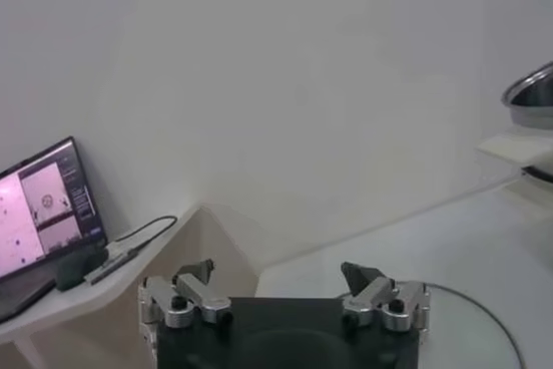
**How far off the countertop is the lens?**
33.6 cm

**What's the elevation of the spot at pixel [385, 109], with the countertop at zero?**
21.8 cm

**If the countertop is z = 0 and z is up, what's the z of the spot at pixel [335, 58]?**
34.0 cm

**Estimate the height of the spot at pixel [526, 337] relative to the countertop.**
0.0 cm

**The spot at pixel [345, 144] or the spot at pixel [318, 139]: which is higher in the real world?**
the spot at pixel [318, 139]

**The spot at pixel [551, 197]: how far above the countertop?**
14.2 cm

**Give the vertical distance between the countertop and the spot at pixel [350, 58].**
32.9 cm

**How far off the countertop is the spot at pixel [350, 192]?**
9.1 cm

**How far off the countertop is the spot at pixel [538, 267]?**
0.0 cm

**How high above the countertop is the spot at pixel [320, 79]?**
32.0 cm

